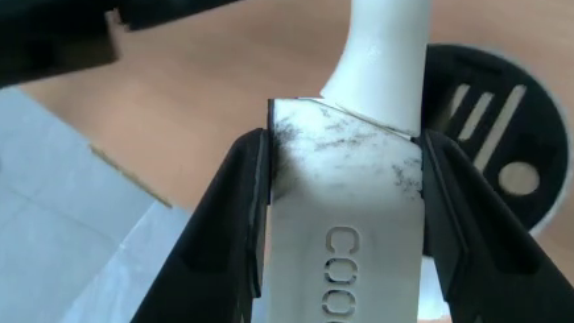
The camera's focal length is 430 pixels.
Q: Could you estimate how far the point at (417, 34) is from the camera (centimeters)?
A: 12.9 cm.
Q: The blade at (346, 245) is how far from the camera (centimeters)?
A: 13.2 cm.
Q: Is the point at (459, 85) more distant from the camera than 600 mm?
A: No.
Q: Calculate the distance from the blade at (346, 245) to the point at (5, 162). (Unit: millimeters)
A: 1151 mm.
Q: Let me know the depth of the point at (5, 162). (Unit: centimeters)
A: 105.8 cm.
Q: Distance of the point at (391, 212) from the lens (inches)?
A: 5.1 in.
